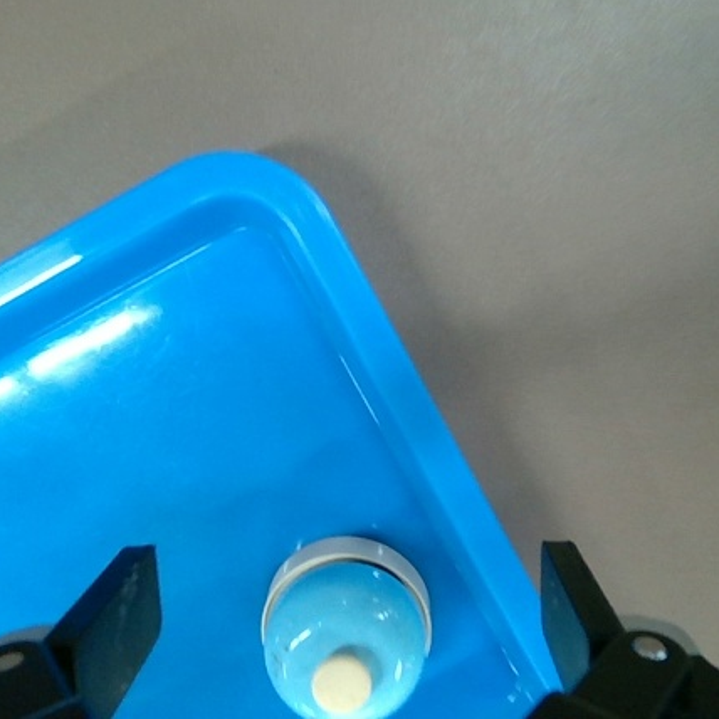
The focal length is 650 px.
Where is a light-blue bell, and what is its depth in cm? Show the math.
Pixel: (346, 629)
Opposite edges: (261, 627), (430, 627)
Span in pixels = 430 - 261 = 169 px
Real span: about 6.2 cm
Depth = focal length * real span / span in pixels = 650 * 6.2 / 169 = 23.8 cm
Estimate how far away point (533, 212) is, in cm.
23.4
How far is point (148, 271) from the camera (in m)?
0.232
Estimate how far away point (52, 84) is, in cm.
22.9
